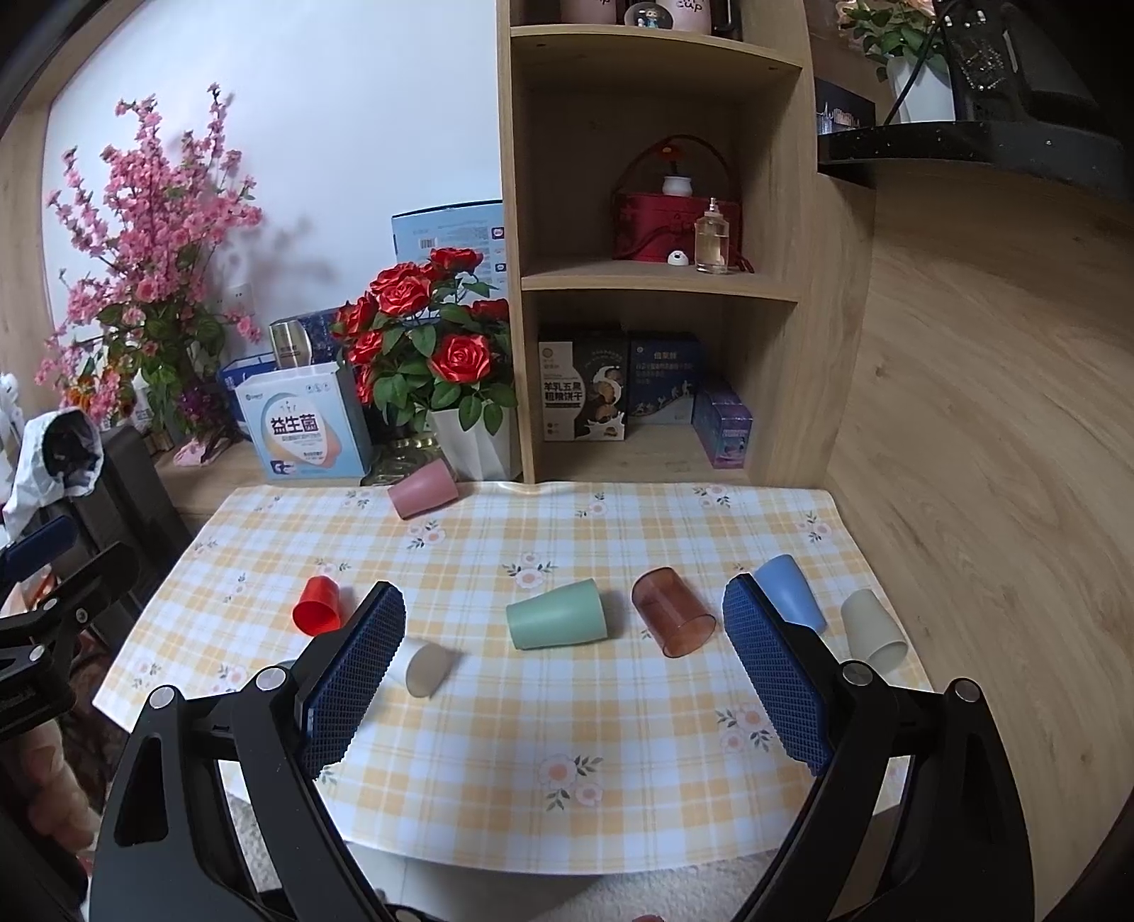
1. Would a stick that only spans the distance from the camera to the white flowerpot seen at <478, 456> be long enough to touch the brown cup seen at <679, 622> from the camera?
Options: yes | no
yes
2. Which side of the translucent blue-grey cup seen at <781, 577>, left or right as the camera sees it, would you poke so that it slides farther from the white flowerpot seen at <478, 456>?
Options: right | left
left
3. Reading the image line by line, starting at the top like a page of text, which of the green cup seen at <565, 615> or the white flowerpot seen at <478, 456> comes later?
Options: the green cup | the white flowerpot
the green cup
4. Loading items starting from the right side of the image, is the white flowerpot seen at <478, 456> loaded before or after the translucent blue-grey cup seen at <781, 577>?
Options: before | after
after
